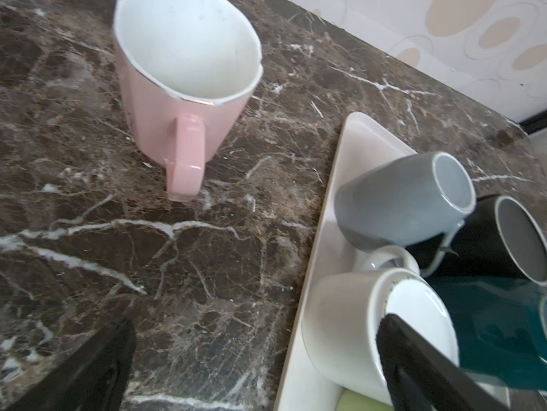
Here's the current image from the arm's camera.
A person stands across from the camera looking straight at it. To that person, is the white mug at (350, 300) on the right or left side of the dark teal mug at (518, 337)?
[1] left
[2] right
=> 2
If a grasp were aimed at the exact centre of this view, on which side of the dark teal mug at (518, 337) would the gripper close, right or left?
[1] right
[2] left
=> 2
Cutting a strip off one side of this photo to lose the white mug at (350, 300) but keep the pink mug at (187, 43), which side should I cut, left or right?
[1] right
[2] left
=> 1
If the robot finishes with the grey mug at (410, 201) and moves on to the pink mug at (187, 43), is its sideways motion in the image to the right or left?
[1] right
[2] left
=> 2
